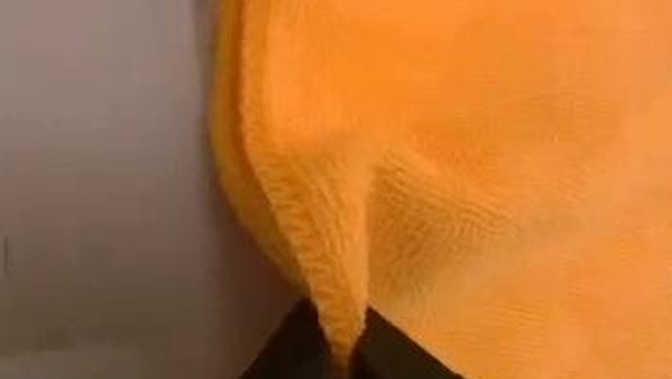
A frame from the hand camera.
How far do you reckon the spot at [582, 347] is from the spot at [491, 110]? Give it in cm. Format: JSON
=> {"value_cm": 6}
Which object has the greater depth, the spot at [59, 61] or the spot at [570, 215]? Format: JSON
=> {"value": "spot at [570, 215]"}
what depth is the spot at [582, 347] at
Give it in cm. Format: JSON
=> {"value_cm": 14}
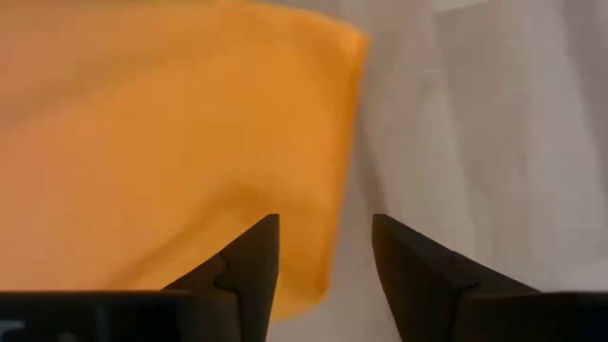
How far do you reckon the spot at [290, 261] is from the spot at [36, 171]? Give it in cm. Format: JSON
=> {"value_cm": 12}
Which object has the greater depth, the spot at [290, 261] or the spot at [404, 298]? Format: JSON
=> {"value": "spot at [290, 261]"}
what depth is the spot at [204, 141] at
Give it in cm. Format: JSON
=> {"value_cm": 14}
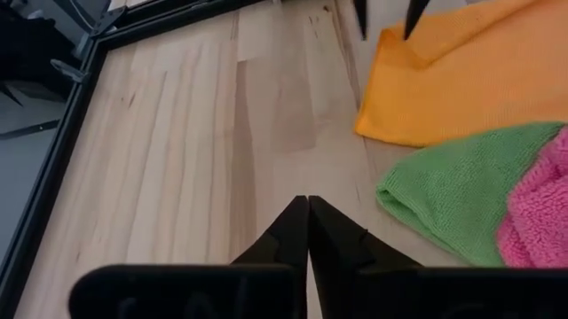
How far do you reckon the spot at [26, 54] is from the spot at [38, 132]? Give it in cm. Format: JSON
=> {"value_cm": 48}
Which object has the greater depth, the spot at [277, 35] or the spot at [408, 86]? Format: JSON
=> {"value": "spot at [277, 35]"}
what depth is the spot at [372, 146] at
Give it in cm. Format: JSON
=> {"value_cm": 27}
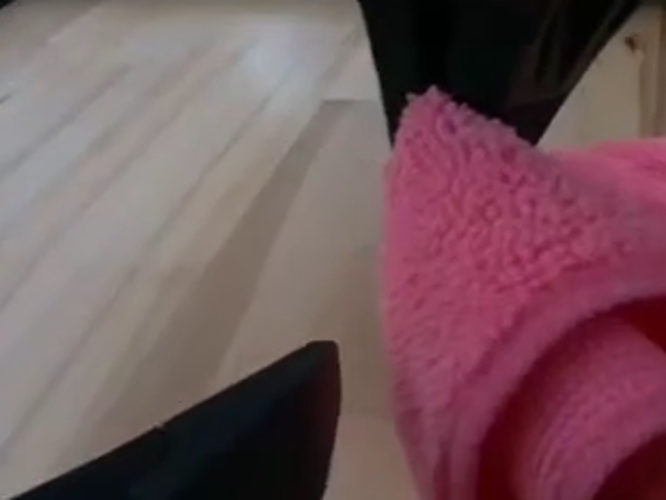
How far do you reckon the spot at [251, 417] is from the spot at [22, 31]? Give it in cm. Format: JSON
=> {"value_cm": 42}
Which object has the greater depth, the spot at [283, 26] or the spot at [22, 31]? Format: JSON
=> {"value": "spot at [22, 31]"}
what depth is the spot at [486, 289] at
Give it in cm. Format: JSON
=> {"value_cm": 9}
